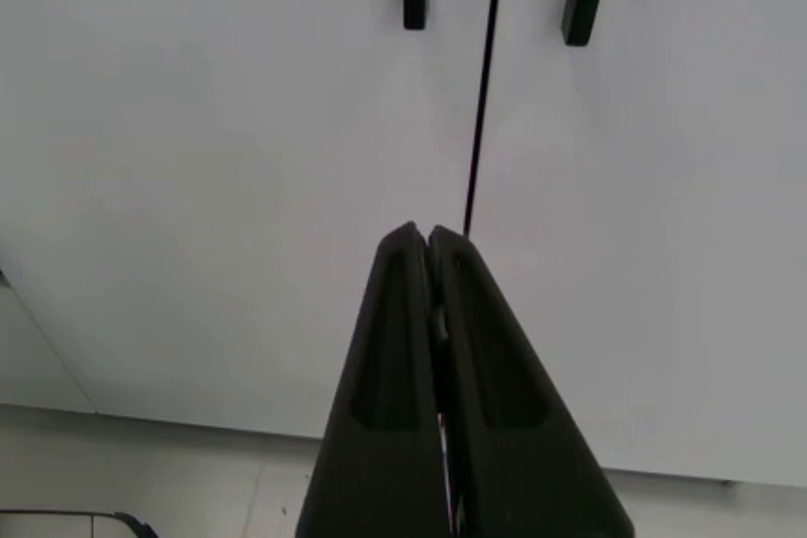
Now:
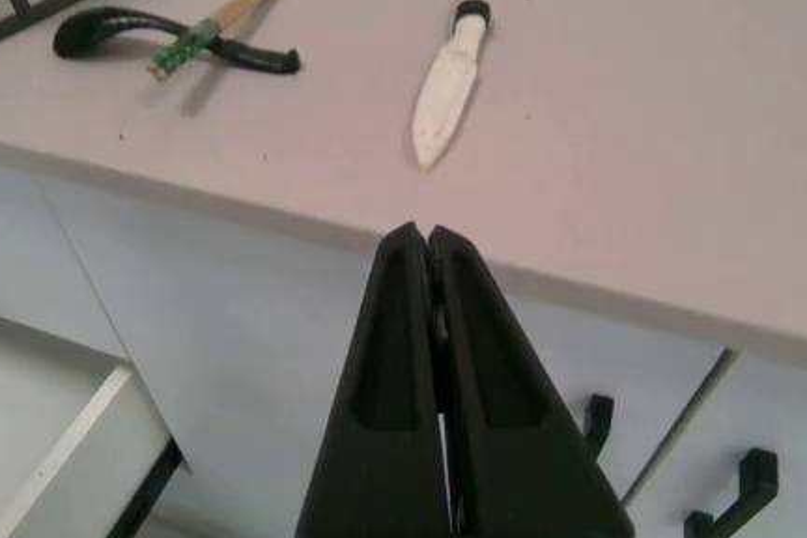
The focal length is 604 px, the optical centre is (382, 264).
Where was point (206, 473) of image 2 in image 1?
[30, 286]
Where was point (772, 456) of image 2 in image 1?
out of view
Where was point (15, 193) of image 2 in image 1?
out of view
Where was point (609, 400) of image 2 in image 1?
out of view
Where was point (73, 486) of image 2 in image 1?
out of view
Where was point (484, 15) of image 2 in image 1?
out of view
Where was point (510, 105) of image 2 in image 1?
out of view
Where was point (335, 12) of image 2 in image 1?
out of view
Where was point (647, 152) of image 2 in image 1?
out of view
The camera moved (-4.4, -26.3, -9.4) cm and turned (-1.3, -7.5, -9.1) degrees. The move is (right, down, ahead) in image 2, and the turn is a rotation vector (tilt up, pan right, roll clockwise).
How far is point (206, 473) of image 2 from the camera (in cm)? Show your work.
In image 1: (30, 286)
Lens distortion: small
With the camera's turn undone = (30, 286) rotated by (1.3, 7.5, 9.1) degrees = (130, 225)
Disparity in y = 225 - 473 = -248 px
Pixels from centre = 225 - 264 = -39 px
Depth = (focal length * move down - pixels from centre * move ahead) / disparity = (604 * (-26.3) - (-39) * (-9.4)) / (-248) = (-15885.2 - 366.6) / (-248) = -16251.8 / (-248) = 65.5 cm
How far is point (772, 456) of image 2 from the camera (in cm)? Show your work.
In image 1: out of view, so can't triangulate
Estimated depth ~ 32.2 cm
